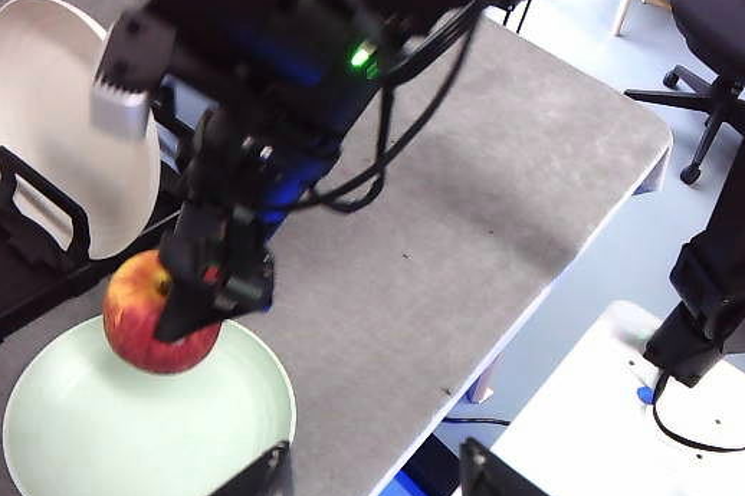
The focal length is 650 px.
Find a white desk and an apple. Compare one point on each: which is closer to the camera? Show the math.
White desk: at (627, 460), depth ≈ 56.6 cm
Apple: at (138, 324), depth ≈ 40.0 cm
Depths: 40.0 < 56.6
Closer to the camera: apple
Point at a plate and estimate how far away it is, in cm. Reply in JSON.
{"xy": [144, 446], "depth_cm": 48.6}
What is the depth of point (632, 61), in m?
2.713
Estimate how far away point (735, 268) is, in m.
0.500
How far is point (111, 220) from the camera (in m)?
0.536
